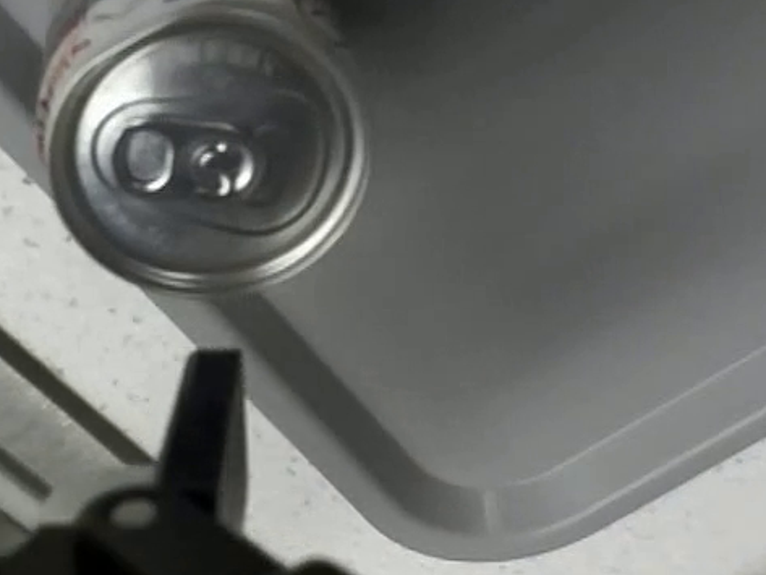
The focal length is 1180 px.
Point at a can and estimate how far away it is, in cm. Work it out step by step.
Position in the image: (196, 106)
Edge pixels: (38, 101), (341, 37)
Apparent size = √((341 − 38)² + (101 − 37)²) = 310 px
Physical size ≈ 5.0 cm
Distance from the camera = focal length × physical size / apparent size = 1180 × 5.0 / 310 = 19.0 cm
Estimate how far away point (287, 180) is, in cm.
20.0
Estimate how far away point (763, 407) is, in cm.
38.4
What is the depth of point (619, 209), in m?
0.34
